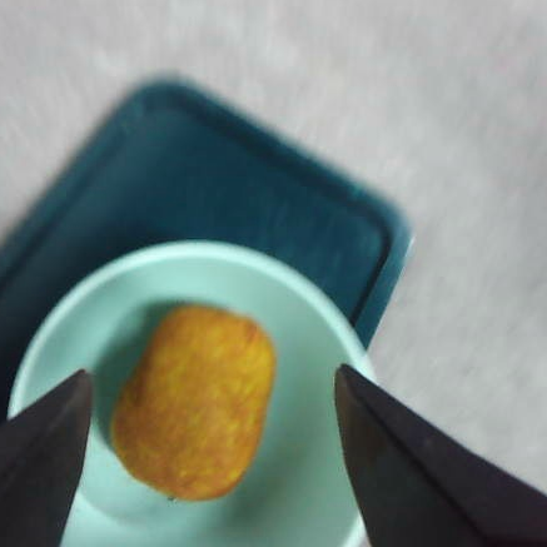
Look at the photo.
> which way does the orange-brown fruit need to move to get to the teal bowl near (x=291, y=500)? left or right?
right
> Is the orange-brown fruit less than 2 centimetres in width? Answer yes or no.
No
